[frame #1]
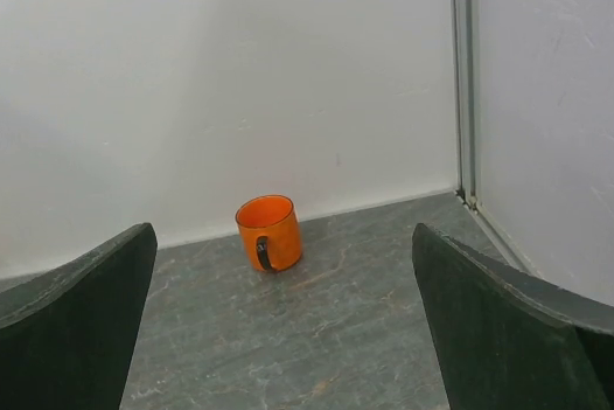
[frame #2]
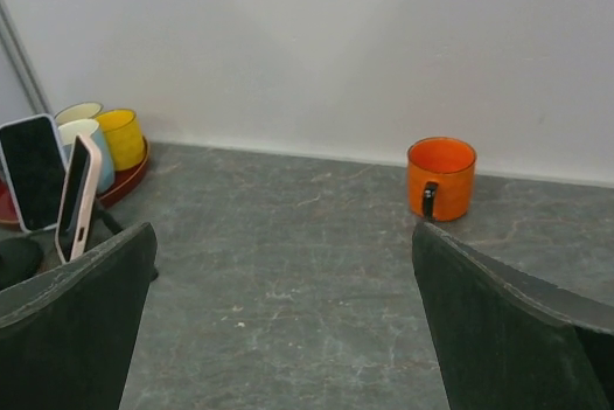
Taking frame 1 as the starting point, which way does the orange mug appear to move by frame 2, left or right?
right

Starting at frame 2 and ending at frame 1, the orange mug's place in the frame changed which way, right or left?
left

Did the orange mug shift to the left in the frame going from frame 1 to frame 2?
no

